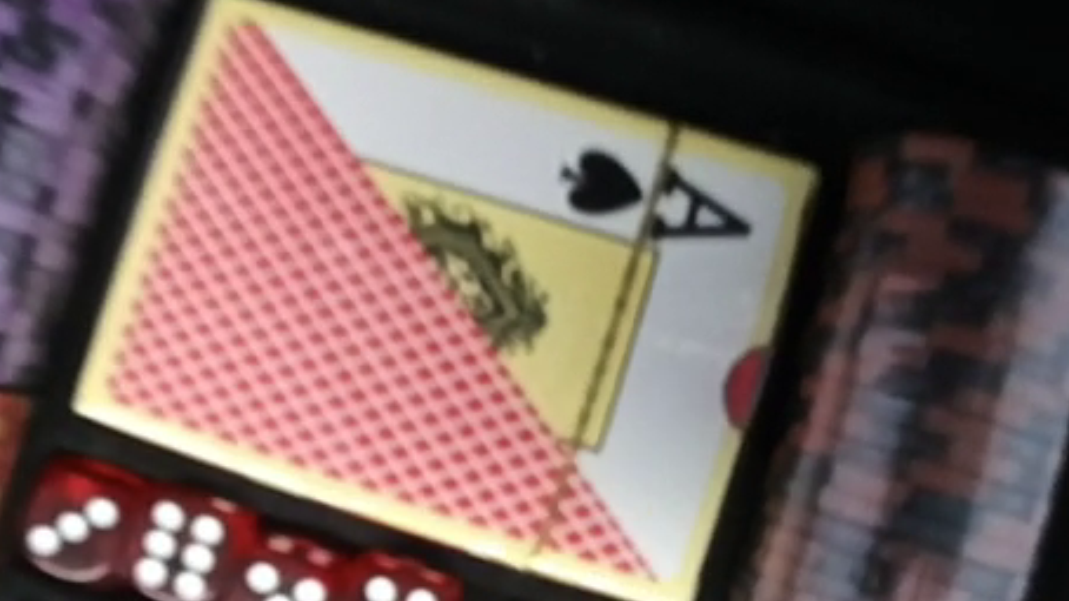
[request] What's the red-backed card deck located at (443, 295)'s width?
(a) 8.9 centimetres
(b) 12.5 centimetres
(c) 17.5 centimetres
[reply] (a)
